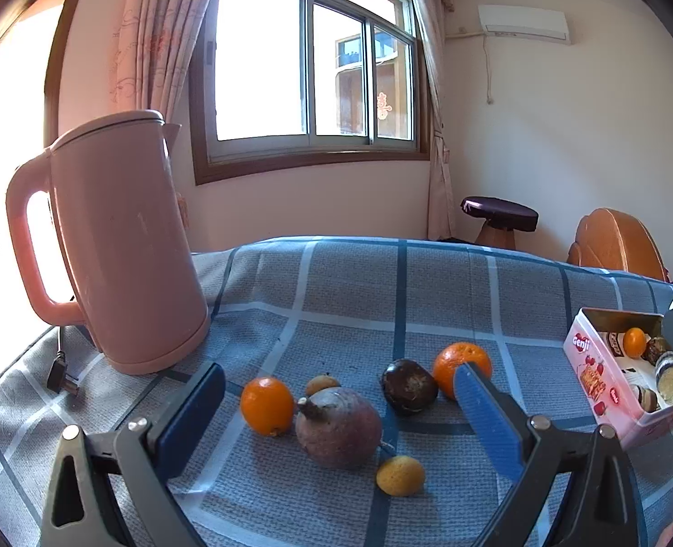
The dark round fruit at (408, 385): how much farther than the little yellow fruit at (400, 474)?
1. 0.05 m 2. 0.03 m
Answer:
1
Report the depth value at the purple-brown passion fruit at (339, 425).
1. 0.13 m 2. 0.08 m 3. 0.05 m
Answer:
1
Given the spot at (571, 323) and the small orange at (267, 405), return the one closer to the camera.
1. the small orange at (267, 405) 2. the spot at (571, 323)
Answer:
1
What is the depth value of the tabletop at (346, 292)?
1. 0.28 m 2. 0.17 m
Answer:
1
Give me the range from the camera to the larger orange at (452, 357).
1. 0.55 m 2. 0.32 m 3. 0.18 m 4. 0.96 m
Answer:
3
